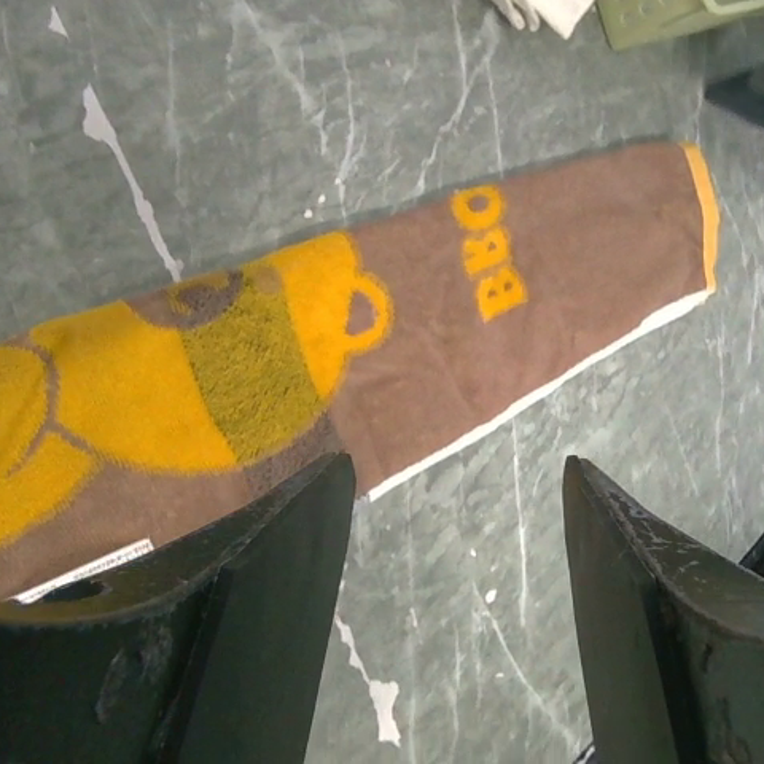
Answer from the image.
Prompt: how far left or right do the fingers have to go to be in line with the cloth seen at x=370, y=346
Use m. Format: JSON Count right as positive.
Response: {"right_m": -0.050}

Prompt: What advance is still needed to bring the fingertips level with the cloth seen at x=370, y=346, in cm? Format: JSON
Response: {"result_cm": 14.3}

